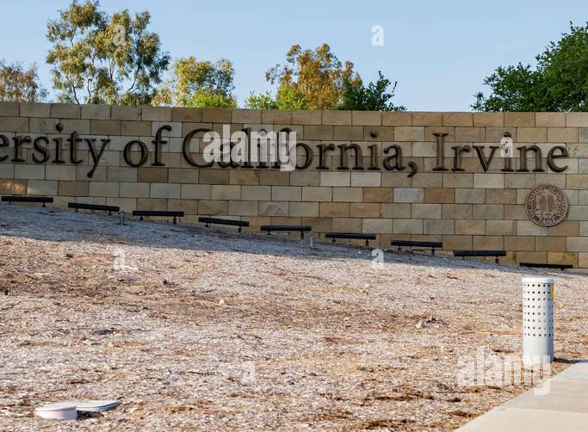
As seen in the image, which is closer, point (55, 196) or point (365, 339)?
point (365, 339)

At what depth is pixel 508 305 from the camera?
1649 cm

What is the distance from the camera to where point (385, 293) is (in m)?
16.6

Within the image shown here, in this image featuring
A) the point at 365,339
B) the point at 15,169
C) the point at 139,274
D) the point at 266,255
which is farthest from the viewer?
the point at 15,169

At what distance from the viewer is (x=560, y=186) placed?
1022 inches

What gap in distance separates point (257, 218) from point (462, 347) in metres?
13.8

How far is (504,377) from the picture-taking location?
31.2 feet

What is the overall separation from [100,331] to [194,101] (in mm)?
63734

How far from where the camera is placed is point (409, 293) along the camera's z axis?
55.5 feet

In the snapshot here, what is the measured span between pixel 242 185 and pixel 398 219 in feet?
14.8

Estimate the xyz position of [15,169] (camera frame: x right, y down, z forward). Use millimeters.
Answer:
(-7560, -1246, 23924)

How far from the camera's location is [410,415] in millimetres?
7470

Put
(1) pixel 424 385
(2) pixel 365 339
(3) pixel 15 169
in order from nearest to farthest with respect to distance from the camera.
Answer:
(1) pixel 424 385 → (2) pixel 365 339 → (3) pixel 15 169

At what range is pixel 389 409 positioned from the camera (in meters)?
7.64

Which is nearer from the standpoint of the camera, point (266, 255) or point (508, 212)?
point (266, 255)

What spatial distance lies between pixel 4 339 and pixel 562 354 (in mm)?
6853

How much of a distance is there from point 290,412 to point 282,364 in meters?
2.24

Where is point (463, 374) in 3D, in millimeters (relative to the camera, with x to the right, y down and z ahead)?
(1766, 1656, 9522)

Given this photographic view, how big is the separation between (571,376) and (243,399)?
3.83 metres

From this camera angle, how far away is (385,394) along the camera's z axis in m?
8.25

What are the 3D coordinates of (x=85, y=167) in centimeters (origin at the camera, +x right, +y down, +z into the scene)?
(-569, -133, 2420)

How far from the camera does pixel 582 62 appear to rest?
3787 cm

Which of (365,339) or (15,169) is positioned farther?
(15,169)
